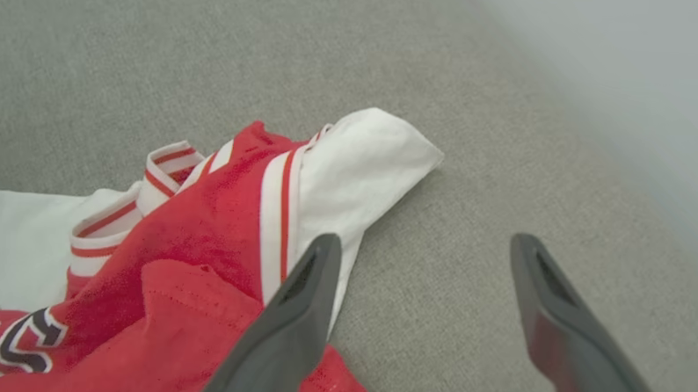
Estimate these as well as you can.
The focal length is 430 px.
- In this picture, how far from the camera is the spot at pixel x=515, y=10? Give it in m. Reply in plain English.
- The spot at pixel x=515, y=10 lies at roughly 0.522 m from the camera.
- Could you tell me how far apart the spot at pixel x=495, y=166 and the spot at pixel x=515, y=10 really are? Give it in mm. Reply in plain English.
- The distance separating the spot at pixel x=495, y=166 and the spot at pixel x=515, y=10 is roughly 325 mm.
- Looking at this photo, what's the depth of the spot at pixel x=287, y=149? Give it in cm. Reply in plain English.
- From the lens, the spot at pixel x=287, y=149 is about 24.6 cm away.
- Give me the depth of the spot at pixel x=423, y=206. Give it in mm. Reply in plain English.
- The distance between the lens and the spot at pixel x=423, y=206 is 274 mm.
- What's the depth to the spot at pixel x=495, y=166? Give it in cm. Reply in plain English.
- The spot at pixel x=495, y=166 has a depth from the camera of 29.7 cm.
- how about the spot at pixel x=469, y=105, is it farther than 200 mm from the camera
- yep
